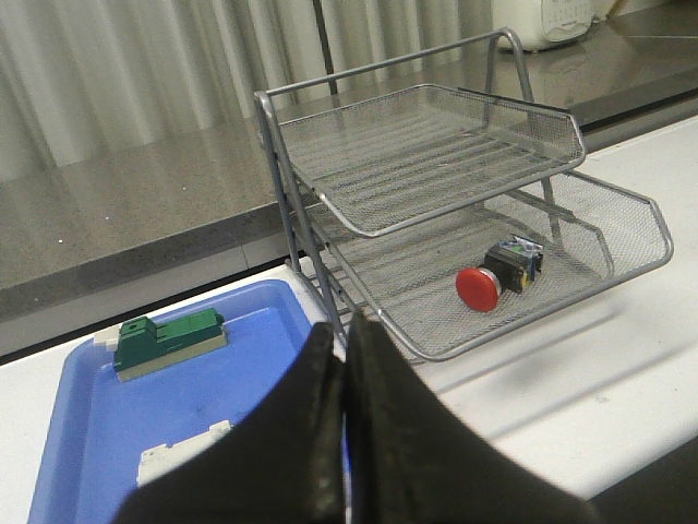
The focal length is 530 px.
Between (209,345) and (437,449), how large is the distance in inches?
22.31

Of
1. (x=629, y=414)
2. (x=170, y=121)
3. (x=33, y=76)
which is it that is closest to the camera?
(x=629, y=414)

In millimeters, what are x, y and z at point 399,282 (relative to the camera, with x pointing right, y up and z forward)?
(59, -53, 634)

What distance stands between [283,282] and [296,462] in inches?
23.61

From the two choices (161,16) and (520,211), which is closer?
(520,211)

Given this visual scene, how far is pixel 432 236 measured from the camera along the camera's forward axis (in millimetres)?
719

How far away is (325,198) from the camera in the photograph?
46.5 cm

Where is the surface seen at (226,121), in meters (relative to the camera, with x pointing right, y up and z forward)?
(-0.305, 0.286, 1.322)

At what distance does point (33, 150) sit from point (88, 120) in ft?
0.452

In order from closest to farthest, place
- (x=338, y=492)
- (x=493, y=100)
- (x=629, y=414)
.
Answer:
(x=338, y=492)
(x=629, y=414)
(x=493, y=100)

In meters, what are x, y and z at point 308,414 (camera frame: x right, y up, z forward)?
(-0.006, -0.026, 0.080)

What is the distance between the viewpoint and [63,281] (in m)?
0.669

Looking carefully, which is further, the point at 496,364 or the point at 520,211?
the point at 520,211

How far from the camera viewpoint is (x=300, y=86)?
0.538 meters

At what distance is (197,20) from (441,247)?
2.888 feet

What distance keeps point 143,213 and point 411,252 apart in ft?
1.333

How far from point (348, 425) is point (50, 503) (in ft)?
1.401

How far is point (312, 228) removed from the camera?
54.4 centimetres

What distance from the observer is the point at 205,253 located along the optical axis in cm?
72.7

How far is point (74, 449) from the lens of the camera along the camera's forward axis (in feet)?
1.605

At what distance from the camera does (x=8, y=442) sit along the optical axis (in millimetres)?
537

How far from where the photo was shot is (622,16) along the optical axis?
1545 millimetres
